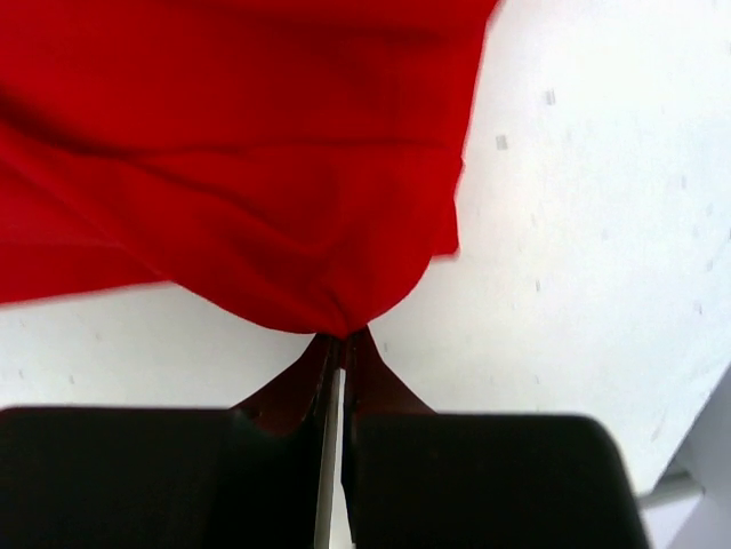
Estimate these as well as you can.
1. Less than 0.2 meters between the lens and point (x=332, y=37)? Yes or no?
yes
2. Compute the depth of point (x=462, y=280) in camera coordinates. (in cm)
19.5 centimeters
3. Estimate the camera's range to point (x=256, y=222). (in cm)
14.7 centimeters
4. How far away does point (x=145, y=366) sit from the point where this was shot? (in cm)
17.8 centimeters
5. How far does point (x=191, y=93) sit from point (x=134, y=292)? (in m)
0.075 meters
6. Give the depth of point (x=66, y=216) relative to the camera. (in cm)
13.3 centimeters
